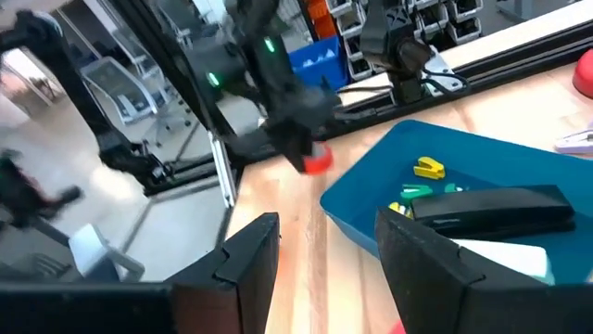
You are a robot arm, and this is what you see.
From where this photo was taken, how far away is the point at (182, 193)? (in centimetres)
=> roughly 69.4 centimetres
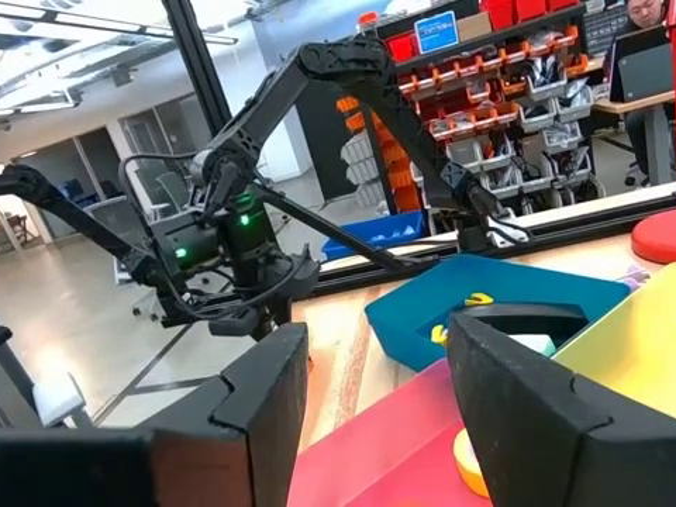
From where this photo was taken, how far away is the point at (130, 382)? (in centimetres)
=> roughly 263.7 centimetres
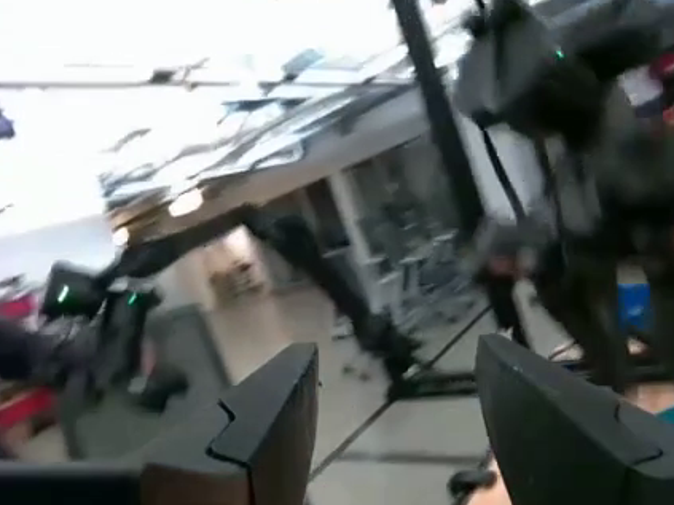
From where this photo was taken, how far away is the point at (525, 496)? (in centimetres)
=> roughly 8.1 centimetres
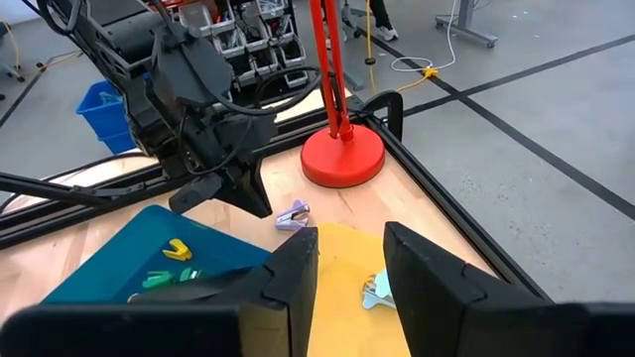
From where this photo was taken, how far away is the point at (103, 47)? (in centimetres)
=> roughly 32.6 centimetres
